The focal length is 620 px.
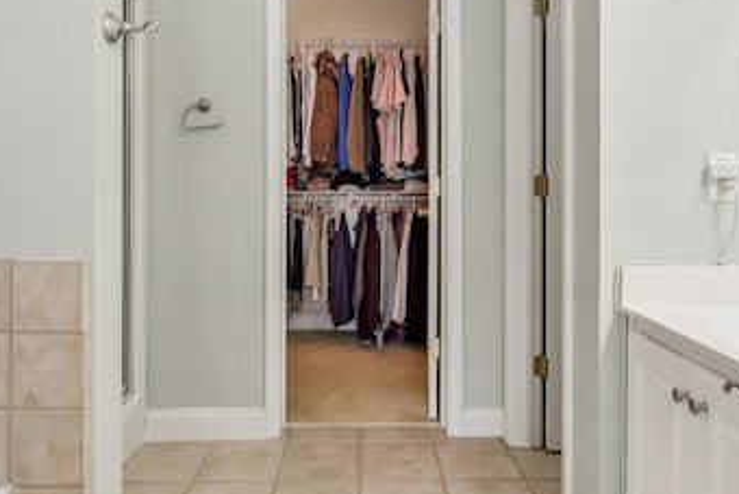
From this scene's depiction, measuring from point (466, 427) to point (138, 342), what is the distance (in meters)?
1.44

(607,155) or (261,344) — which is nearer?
(607,155)

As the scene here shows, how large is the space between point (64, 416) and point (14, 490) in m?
0.17

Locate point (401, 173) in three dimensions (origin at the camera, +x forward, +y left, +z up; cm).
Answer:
(405, -21, 50)

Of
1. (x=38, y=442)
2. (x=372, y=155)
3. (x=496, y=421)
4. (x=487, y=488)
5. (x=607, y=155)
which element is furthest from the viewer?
(x=372, y=155)

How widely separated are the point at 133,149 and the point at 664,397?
2.12m

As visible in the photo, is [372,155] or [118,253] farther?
[372,155]

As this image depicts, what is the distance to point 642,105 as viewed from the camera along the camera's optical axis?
1.59m

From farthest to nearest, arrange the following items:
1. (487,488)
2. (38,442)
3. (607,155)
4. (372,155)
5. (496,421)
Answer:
(372,155)
(496,421)
(487,488)
(607,155)
(38,442)

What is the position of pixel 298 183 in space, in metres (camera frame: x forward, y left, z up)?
(4.06, 0.47, 0.43)

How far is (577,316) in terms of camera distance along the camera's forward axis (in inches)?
71.1

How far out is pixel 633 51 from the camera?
1.57 metres

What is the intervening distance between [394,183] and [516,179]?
1.63 metres

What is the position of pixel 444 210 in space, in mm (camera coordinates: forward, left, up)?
(2668, -324, 168)

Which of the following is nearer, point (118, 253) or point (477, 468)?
point (118, 253)

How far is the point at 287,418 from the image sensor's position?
2976mm

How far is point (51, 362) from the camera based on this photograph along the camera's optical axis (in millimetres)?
1228

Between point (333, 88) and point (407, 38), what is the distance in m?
0.70

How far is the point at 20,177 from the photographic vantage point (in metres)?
1.21

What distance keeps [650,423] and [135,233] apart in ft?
6.57

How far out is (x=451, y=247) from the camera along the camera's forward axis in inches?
104

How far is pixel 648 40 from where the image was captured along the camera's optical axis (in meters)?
1.57

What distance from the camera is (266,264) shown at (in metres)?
2.66
